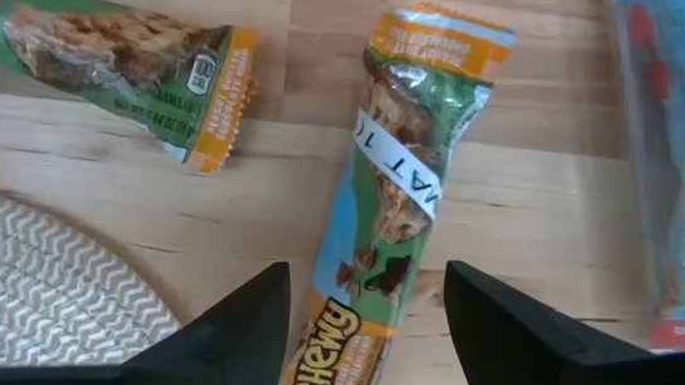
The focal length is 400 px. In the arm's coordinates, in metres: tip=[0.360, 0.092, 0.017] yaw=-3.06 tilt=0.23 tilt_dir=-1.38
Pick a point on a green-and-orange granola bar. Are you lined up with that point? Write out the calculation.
Green-and-orange granola bar: at (398, 219)
Where the gripper would land: (369, 266)
Error right in the picture ≈ 0.008 m
Error up in the picture ≈ 0.014 m
Picture right, in the arm's axes = (cos(yaw), sin(yaw)) = (cos(-3.06), sin(-3.06)) = (-0.997, -0.082)
Picture up, in the arm's axes = (-sin(yaw), cos(yaw)) = (0.082, -0.997)
Move = error right · picture right + error up · picture up = 0.008 · (-0.997, -0.082) + 0.014 · (0.082, -0.997) = (-0.007, -0.015) m
Goal = tip + move = (0.360, 0.092) + (-0.007, -0.015) = (0.353, 0.077) m
Length of the move = √((-0.007)² + (-0.015)²) = 0.017 m
Lined up (within 0.02 m)? 0.017 < 0.02, so yes
